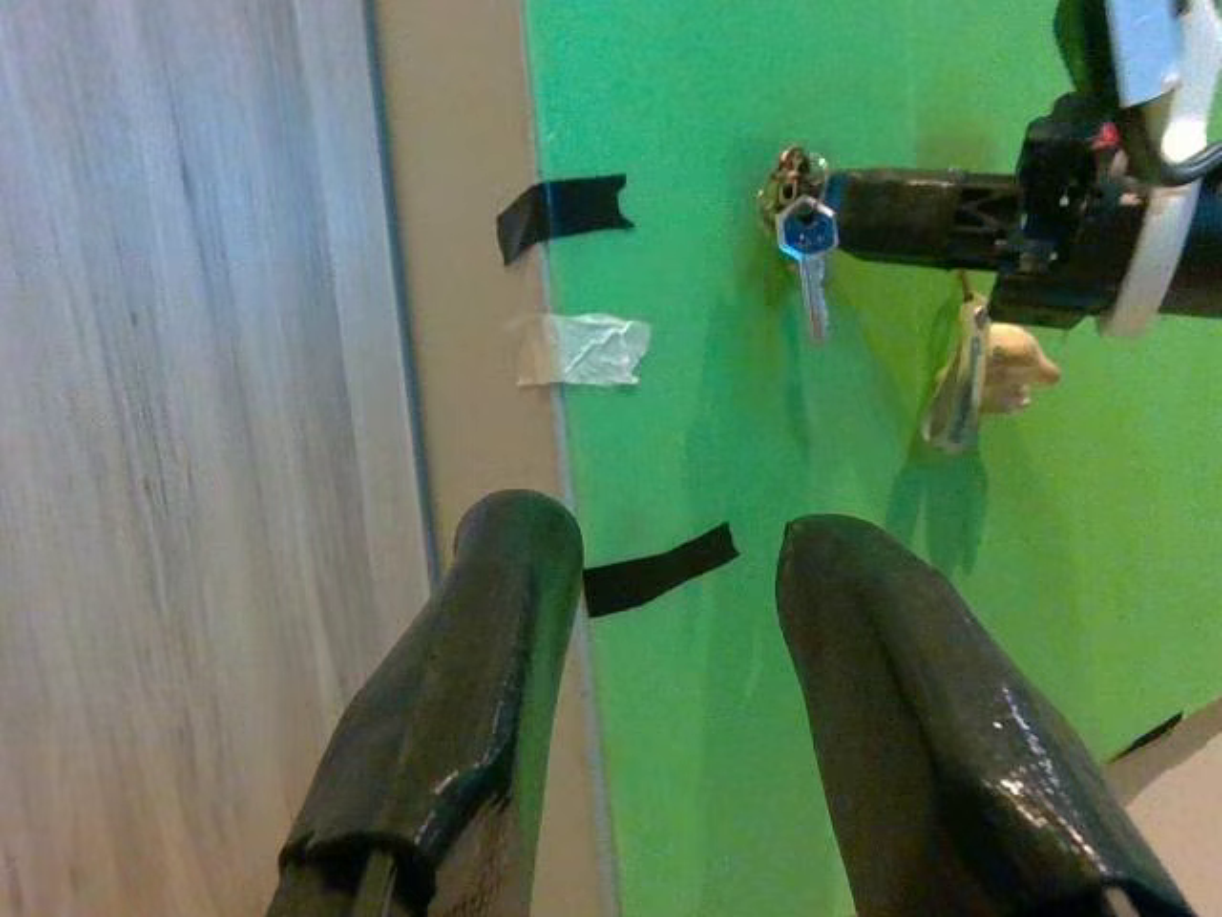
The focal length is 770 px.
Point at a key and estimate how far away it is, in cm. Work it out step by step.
Location: (808, 237)
Edges: (803, 197), (818, 342)
Apparent size = sqrt((818 - 803)**2 + (342 - 197)**2) = 146 px
Actual size ~ 4.5 cm
Depth = focal length * actual size / apparent size = 770 * 4.5 / 146 = 23.7 cm
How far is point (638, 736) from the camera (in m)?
0.233
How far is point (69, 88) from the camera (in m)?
0.281
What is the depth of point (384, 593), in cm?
36.1
